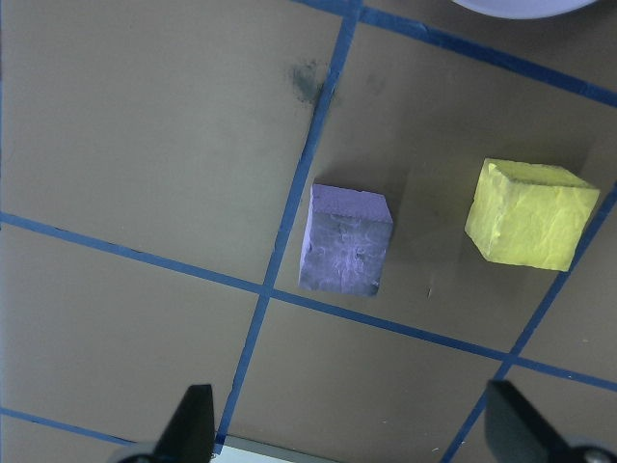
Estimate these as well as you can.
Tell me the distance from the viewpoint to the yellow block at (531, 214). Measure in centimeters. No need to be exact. 30
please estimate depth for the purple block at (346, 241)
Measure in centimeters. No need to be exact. 31
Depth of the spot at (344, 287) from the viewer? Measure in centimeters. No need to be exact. 33
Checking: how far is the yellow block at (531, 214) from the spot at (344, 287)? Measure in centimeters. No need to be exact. 14
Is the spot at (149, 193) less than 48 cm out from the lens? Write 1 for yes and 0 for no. 1
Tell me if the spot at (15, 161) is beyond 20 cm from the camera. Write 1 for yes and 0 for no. 1
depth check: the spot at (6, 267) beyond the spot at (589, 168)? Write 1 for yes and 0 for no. 1
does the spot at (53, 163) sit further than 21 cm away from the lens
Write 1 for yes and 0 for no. 1
